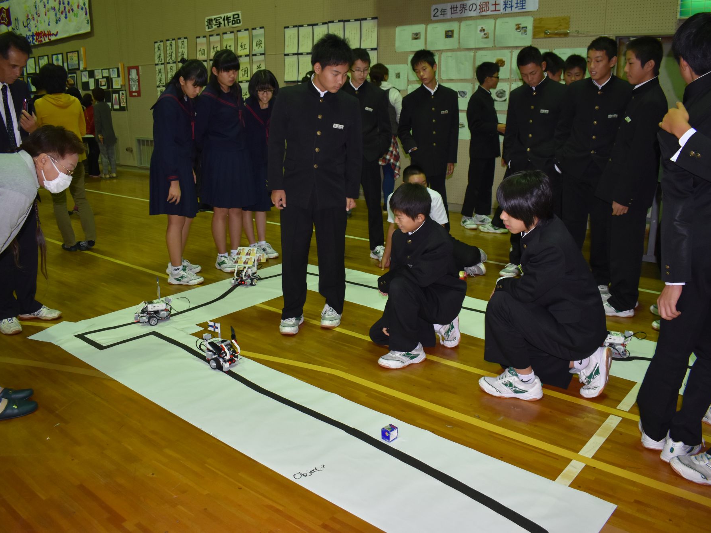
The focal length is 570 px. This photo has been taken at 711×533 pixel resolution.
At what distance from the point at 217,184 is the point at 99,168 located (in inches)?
318

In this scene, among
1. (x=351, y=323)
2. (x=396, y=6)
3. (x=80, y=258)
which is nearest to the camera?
(x=351, y=323)

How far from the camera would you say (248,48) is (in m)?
9.04

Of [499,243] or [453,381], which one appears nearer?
[453,381]

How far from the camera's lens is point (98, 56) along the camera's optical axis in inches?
463

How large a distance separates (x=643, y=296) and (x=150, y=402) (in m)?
3.35

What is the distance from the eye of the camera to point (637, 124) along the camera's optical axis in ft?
11.0

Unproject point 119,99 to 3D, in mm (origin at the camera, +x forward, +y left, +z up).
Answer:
(11489, 4802, 3399)

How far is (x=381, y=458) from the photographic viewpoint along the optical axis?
2172 millimetres

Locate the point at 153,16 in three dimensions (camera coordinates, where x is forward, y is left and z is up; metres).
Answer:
(10.43, 3.74, 4.63)

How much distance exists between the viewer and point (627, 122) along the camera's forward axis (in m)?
3.45

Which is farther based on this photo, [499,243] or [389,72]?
[389,72]

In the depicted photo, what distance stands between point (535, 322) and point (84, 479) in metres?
1.91

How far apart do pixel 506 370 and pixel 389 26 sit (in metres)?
5.97

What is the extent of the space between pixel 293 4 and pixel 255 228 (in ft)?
12.8

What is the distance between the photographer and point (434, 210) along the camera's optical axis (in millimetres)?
3857

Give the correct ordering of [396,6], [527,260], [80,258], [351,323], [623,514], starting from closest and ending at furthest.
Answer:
[623,514]
[527,260]
[351,323]
[80,258]
[396,6]

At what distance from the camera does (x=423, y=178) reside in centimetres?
414

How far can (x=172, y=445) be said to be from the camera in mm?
2269

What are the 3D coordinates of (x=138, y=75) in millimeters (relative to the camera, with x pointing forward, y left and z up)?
(10997, 4235, 3719)

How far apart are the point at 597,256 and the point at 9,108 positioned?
3.93 m

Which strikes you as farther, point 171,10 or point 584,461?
point 171,10

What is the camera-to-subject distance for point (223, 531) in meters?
1.79
